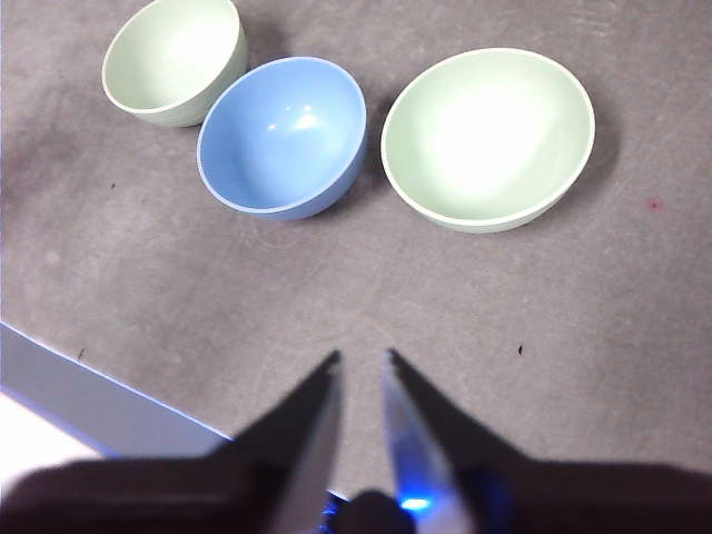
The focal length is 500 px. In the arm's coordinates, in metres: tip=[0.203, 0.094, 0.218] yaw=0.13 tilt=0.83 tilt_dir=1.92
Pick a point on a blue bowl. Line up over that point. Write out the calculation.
Blue bowl: pixel (284, 134)
Spot straight below the gripper: (439, 440)
Gap right in the picture: about -0.117 m
Gap up in the picture: about 0.251 m
Picture right, in the arm's axes = (cos(yaw), sin(yaw)) = (cos(0.13), sin(0.13)) = (0.992, 0.130)
Picture up, in the arm's axes = (-sin(yaw), cos(yaw)) = (-0.130, 0.992)
Move = gap right * picture right + gap up * picture up = -0.117 * (0.992, 0.130) + 0.251 * (-0.130, 0.992) = (-0.149, 0.234) m
New position = tip + move = (0.203, 0.094) + (-0.149, 0.234) = (0.054, 0.328) m
Distance to move = sqrt((-0.149)^2 + 0.234^2) = 0.277 m
Lined up before moving (within 0.02 m)? 0.277 >= 0.02, so no
